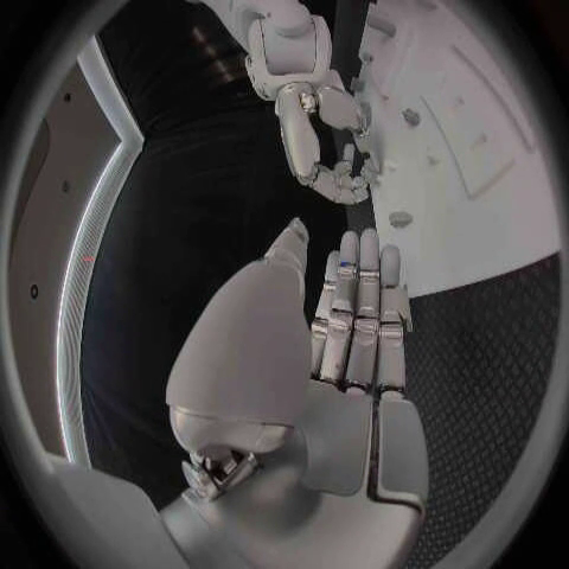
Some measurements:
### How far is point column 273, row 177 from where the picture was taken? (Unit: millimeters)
805 millimeters

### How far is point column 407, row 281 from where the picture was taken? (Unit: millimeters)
173 millimeters

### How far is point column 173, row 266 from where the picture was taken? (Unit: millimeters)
741 millimeters

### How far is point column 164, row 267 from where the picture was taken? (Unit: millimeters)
744 millimeters

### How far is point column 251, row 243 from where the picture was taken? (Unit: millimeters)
726 millimeters

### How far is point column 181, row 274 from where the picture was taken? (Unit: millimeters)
726 millimeters

